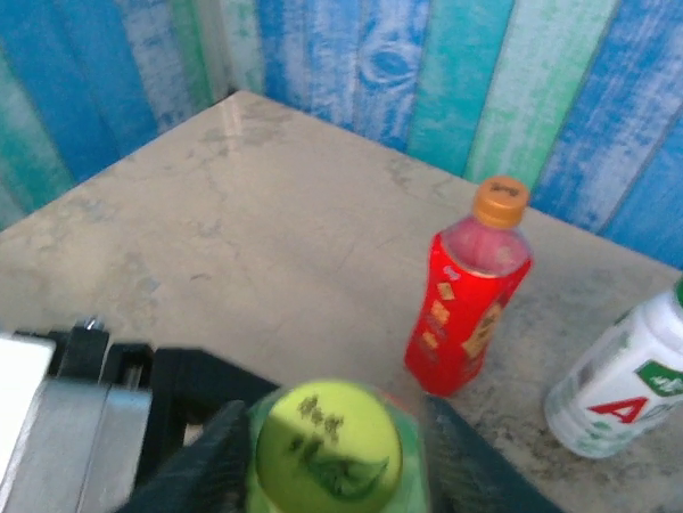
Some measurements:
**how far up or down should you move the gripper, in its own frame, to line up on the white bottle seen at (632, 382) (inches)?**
Move the gripper 5.0 in down.

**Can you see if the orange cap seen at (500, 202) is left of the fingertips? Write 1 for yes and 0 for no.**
0

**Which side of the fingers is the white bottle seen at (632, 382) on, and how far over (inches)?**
Maybe 7.7 in to the right.

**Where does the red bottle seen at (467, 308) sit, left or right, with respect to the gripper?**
Confirmed: right.

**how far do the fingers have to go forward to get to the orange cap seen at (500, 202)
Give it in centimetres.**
Roughly 18.0 cm ahead of the tips.

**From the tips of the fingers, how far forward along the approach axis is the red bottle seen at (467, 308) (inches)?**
Estimated 7.5 in.

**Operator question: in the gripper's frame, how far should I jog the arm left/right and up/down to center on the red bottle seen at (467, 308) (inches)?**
It's 3.5 in to the right and 3.6 in down.

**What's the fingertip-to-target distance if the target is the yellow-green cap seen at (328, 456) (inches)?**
Estimated at 0.4 in.

